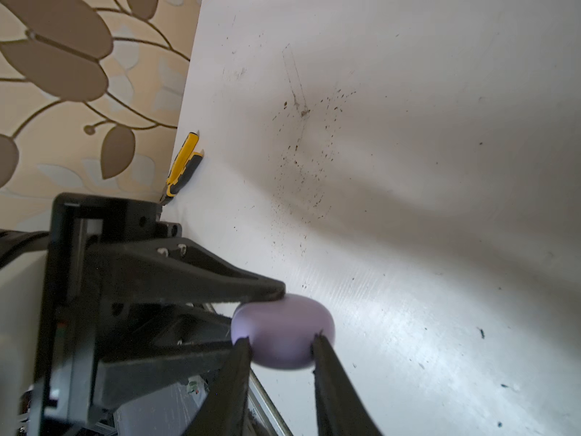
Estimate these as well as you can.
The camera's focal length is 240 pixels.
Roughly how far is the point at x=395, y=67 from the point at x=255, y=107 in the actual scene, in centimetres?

Around 17.0 cm.

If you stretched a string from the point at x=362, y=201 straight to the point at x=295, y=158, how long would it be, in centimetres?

Around 8.5 cm.

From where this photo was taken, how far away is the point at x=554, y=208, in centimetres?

Around 12.2 cm.

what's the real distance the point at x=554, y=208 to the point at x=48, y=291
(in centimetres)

Around 23.3 cm.

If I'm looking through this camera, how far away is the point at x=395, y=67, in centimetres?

Around 17.7 cm.

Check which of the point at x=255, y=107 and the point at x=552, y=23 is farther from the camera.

The point at x=255, y=107.

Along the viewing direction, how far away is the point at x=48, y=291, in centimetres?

Around 10.1 cm.

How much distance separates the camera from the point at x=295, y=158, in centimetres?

Around 24.4 cm.

